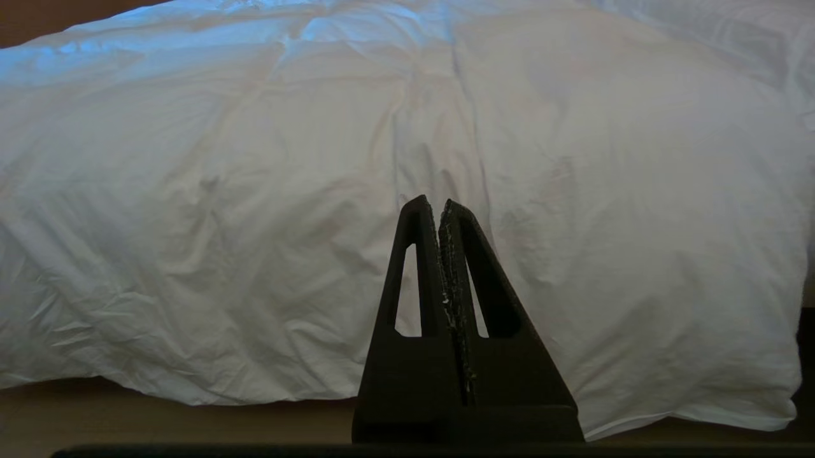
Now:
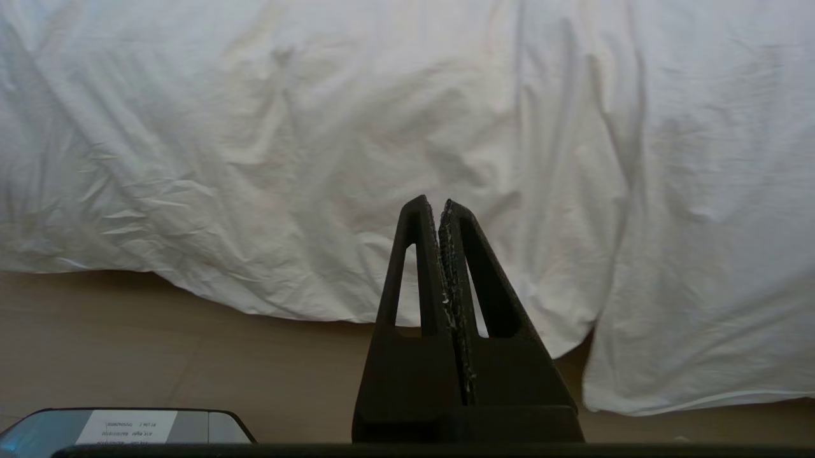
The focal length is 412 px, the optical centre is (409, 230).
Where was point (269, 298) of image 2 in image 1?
[211, 388]
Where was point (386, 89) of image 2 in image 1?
[295, 205]
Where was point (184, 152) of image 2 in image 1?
[128, 269]
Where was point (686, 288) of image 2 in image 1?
[551, 339]
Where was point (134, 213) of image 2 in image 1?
[82, 324]
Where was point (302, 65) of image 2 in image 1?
[226, 190]
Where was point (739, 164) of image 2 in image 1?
[563, 241]
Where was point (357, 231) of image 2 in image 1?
[284, 320]
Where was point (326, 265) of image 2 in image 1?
[261, 352]
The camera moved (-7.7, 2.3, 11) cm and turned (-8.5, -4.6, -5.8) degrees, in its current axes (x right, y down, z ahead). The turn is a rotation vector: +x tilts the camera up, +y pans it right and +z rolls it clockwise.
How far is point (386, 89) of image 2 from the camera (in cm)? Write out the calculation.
Match in image 1: (295, 205)
Lens distortion: small
Corrected for the turn = (295, 205) rotated by (8.5, 4.6, 5.8) degrees = (334, 134)
Parallax in x = 334 − 386 = -52 px
Pixels from centre = 334 − 409 = -75 px
Depth = (focal length × move right − pixels from centre × move ahead) ÷ parallax = (412 × (-7.7) − (-75) × 11) ÷ (-52) = (-3172.4 − (-825)) ÷ (-52) = -2347.4 ÷ (-52) = 45.1 cm
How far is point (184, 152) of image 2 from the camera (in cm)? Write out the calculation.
Match in image 1: (128, 269)
Lens distortion: small
Corrected for the turn = (128, 269) rotated by (8.5, 4.6, 5.8) degrees = (174, 182)
Parallax in y = 182 − 152 = 30 px
Pixels from centre = 182 − 230 = -48 px
Depth = (focal length × move down − pixels from centre × move ahead) ÷ parallax = (412 × 2.3 − (-48) × 11) ÷ 30 = (947.6 − (-528)) ÷ 30 = 1475.6 ÷ 30 = 49.2 cm
